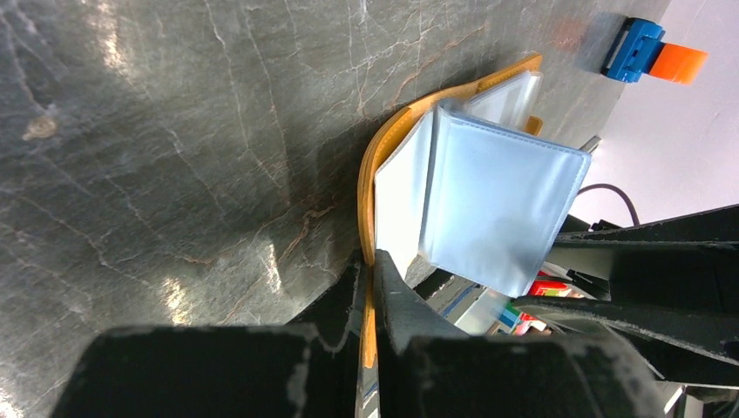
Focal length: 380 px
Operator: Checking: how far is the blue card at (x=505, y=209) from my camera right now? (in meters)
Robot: Approximately 0.160 meters.
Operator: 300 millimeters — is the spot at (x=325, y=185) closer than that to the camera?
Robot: Yes.
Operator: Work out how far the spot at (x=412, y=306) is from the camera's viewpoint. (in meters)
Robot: Approximately 0.088 meters.
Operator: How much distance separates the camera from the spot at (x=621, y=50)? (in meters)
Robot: Approximately 0.368 meters.
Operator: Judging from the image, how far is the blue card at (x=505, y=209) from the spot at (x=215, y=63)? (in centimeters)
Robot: Approximately 12.4 centimeters.
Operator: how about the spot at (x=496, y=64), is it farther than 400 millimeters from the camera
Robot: No.
